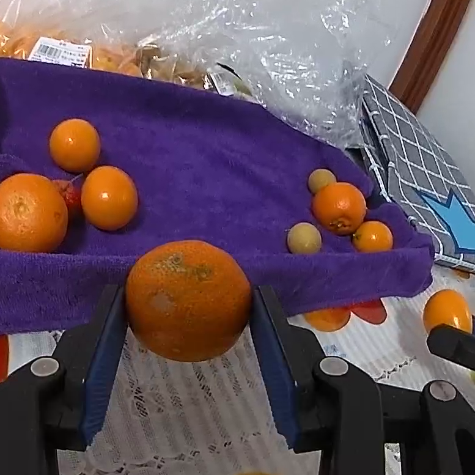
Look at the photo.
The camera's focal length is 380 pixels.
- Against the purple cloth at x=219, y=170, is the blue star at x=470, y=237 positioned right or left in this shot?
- right
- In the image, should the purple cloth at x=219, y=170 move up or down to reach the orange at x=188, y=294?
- down
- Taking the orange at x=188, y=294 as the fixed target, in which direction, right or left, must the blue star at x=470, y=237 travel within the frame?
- left
